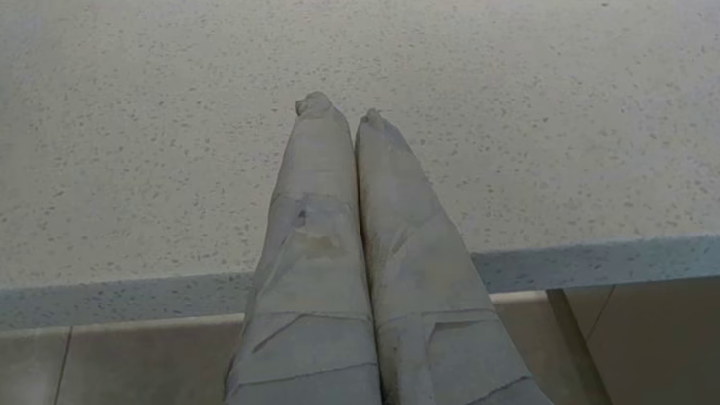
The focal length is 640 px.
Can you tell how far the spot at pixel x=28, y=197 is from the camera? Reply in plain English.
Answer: 14 inches or so.
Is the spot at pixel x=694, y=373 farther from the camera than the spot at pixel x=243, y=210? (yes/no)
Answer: yes
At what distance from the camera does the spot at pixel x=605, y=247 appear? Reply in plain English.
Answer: I'd say 14 inches.
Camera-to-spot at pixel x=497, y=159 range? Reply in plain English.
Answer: About 15 inches.
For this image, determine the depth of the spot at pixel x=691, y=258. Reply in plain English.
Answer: Its depth is about 14 inches.
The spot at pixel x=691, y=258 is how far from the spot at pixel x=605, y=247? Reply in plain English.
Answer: That's roughly 2 inches.
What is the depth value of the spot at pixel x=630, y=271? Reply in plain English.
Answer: I'd estimate 14 inches.
